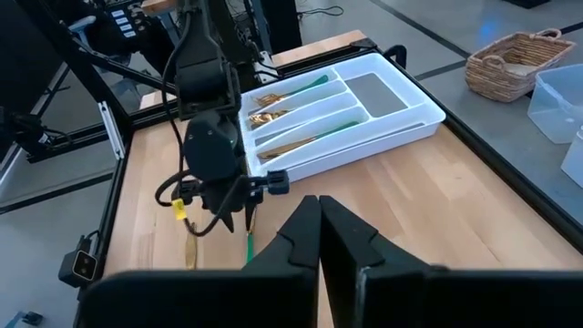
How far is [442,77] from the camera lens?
7.061ft

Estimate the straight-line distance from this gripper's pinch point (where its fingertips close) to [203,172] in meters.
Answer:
0.274

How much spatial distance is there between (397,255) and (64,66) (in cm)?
433.1

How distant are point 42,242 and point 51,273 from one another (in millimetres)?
280

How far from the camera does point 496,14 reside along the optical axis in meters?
2.647

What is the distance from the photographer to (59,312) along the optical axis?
140.6 centimetres

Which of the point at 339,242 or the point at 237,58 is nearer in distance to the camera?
the point at 339,242

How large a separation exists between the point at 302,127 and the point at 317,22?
2993mm

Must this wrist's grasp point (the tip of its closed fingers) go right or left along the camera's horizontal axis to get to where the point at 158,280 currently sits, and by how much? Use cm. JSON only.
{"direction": "left", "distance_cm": 2.6}

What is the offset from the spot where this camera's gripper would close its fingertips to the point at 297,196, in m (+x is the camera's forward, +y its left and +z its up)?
(0.452, -0.002, -0.045)

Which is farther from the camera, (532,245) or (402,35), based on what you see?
(402,35)

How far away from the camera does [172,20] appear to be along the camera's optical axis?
1936 mm

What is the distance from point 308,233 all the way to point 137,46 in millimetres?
2349

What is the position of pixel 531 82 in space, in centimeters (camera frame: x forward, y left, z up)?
(171.2, -140.0, 46.7)

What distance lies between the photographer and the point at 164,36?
80.25 inches

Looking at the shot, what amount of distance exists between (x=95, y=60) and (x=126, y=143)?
8.24 inches

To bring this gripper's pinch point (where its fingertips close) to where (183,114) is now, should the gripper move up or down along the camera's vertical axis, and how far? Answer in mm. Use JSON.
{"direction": "up", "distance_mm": 83}

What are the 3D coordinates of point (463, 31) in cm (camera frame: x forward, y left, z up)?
(255.1, -149.3, 113.8)

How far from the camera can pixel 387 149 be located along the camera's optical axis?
1.949ft

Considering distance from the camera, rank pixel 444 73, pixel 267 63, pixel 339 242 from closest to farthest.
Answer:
pixel 339 242 → pixel 267 63 → pixel 444 73

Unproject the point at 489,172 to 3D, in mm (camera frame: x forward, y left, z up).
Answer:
(514, -347, -17)

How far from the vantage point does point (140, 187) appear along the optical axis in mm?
662

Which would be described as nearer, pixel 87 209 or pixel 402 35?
pixel 87 209

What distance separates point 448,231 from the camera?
1.500 ft

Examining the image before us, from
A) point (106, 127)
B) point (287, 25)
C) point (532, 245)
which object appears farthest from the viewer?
point (287, 25)

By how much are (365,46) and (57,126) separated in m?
2.864

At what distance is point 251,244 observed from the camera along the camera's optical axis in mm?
508
